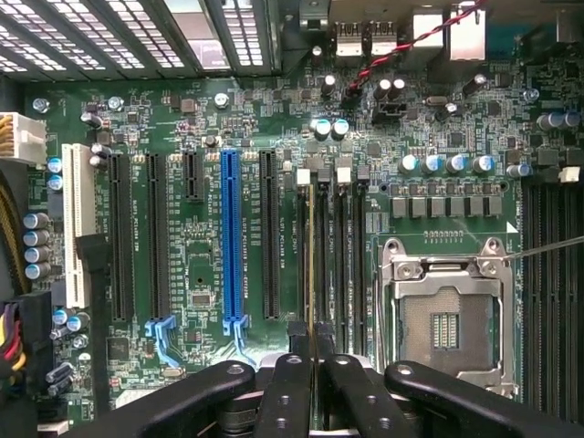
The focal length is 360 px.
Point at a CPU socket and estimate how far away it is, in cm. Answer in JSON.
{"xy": [444, 319], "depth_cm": 19.8}
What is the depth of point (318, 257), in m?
0.197
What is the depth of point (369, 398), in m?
0.086
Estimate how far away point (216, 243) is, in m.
0.200
